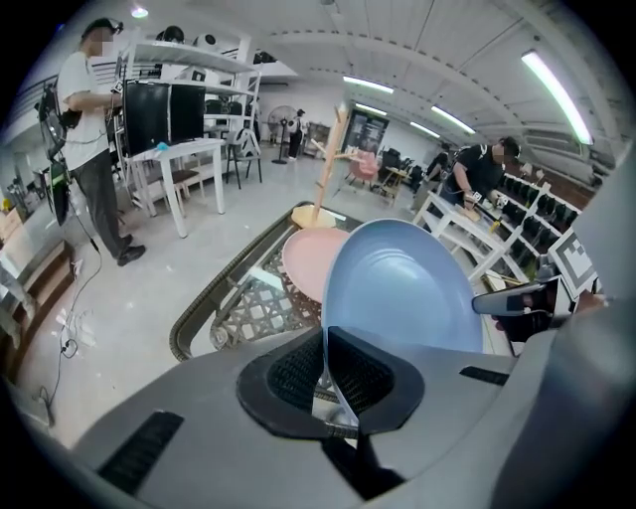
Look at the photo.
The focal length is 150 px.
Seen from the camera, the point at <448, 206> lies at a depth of 1090 mm.
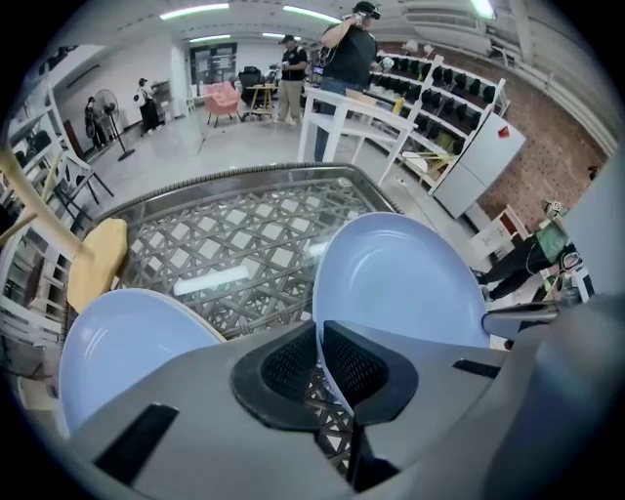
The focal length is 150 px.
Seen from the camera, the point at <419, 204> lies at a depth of 1631 mm.
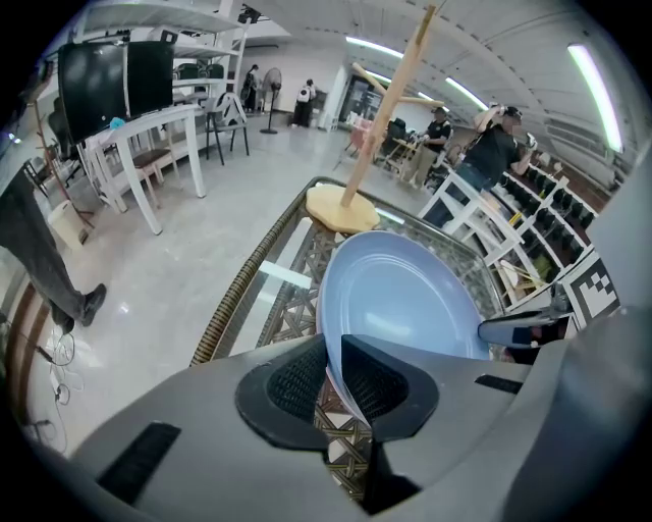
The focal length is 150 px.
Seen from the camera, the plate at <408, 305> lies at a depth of 172 mm.
